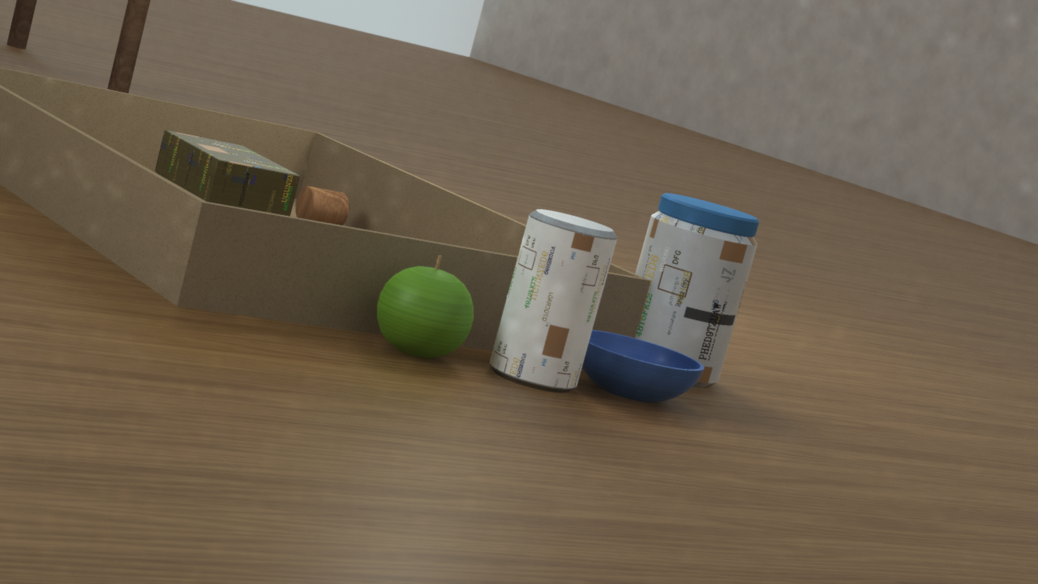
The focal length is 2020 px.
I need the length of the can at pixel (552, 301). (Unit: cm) 13
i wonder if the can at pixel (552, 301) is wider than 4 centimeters yes
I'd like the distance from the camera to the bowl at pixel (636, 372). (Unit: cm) 148
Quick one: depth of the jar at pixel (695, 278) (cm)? 161
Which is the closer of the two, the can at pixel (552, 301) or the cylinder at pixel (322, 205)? can
